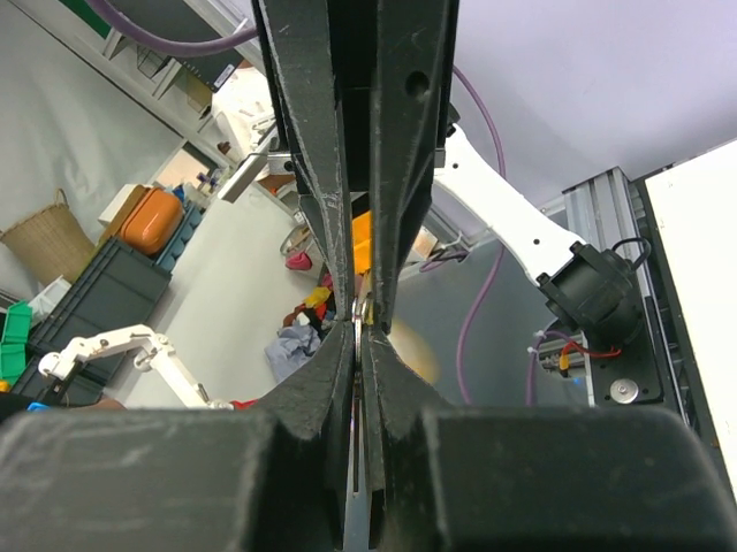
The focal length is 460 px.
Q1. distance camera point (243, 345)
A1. I'd estimate 251.8 cm.

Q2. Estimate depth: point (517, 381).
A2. Roughly 61.8 cm.

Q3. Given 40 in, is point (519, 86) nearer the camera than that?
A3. yes

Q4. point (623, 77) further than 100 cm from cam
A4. no

